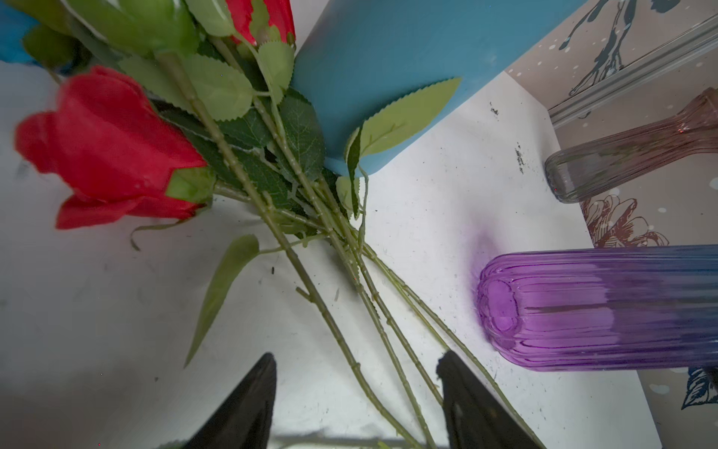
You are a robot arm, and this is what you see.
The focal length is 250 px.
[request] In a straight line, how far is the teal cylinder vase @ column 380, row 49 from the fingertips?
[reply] about 127 mm
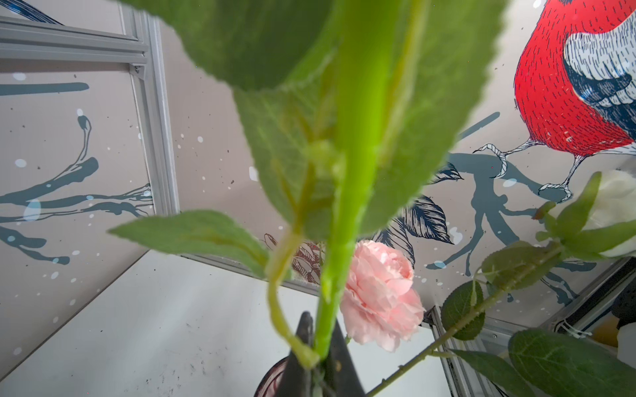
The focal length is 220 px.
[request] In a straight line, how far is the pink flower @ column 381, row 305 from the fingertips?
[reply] about 83 mm
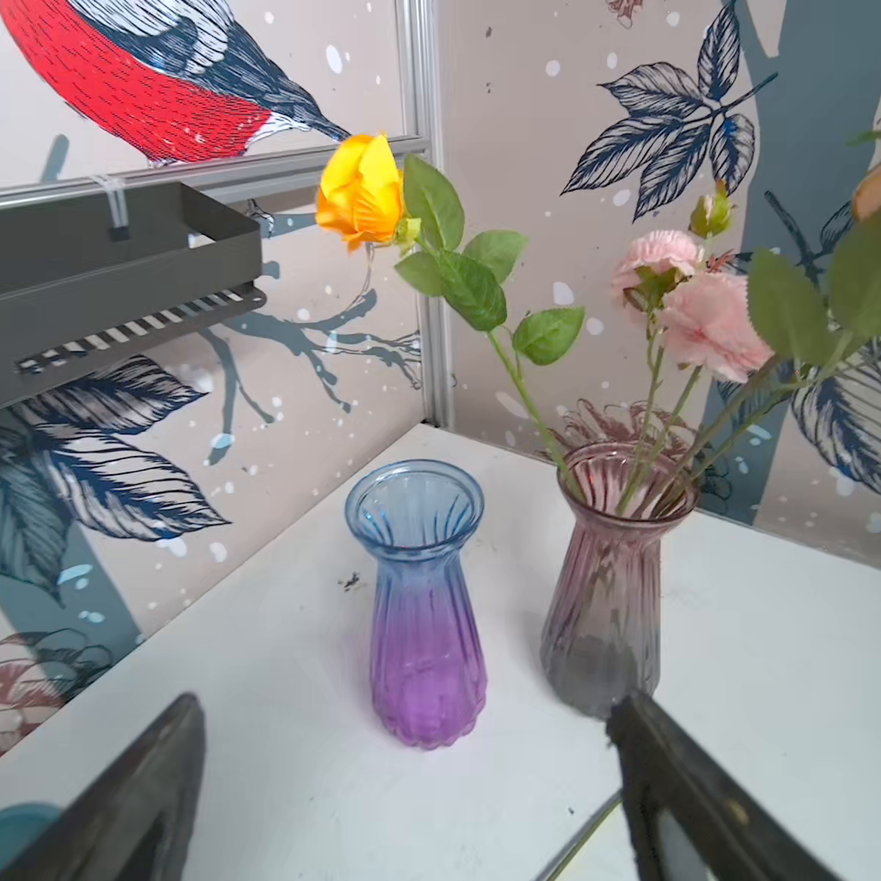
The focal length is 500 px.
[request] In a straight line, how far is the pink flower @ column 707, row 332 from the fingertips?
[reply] about 317 mm
